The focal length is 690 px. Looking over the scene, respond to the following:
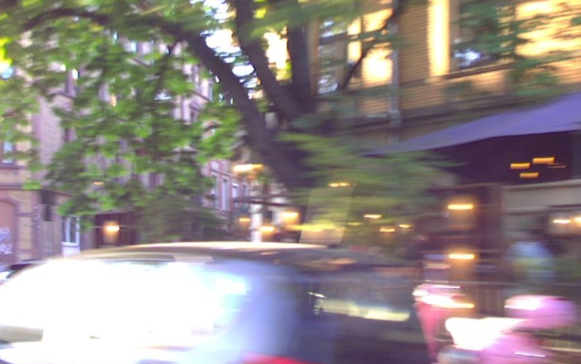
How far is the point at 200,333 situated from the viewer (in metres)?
4.87

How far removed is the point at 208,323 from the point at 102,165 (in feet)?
34.6

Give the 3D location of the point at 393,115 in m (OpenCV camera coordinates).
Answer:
(2.30, -1.43, 16.26)

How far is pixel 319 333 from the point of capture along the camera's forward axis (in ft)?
14.0

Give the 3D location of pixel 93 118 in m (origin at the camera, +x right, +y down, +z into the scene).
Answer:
(-4.18, -1.30, 14.57)

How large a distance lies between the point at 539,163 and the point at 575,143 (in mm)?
812

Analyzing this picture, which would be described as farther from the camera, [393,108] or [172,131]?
[393,108]

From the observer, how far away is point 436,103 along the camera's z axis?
51.7 ft

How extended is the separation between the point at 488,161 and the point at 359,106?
8.39 feet

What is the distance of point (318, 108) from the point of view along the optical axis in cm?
1178

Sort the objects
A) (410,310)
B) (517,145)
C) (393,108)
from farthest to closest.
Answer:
(393,108) → (517,145) → (410,310)

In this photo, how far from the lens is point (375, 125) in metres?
16.2

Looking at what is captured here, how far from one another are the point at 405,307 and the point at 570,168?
1005cm

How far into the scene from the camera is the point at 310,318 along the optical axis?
436 centimetres

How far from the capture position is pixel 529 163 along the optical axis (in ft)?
40.9

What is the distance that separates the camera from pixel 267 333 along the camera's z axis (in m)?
4.50

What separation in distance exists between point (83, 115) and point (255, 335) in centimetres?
1083

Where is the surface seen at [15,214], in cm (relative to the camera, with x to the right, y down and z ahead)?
(-1160, 131, 2847)

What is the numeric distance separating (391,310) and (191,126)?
11.9 metres

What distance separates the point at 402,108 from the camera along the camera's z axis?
1628 cm

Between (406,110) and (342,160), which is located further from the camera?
(406,110)

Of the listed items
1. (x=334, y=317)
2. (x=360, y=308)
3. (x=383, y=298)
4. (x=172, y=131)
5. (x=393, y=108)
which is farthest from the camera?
(x=393, y=108)
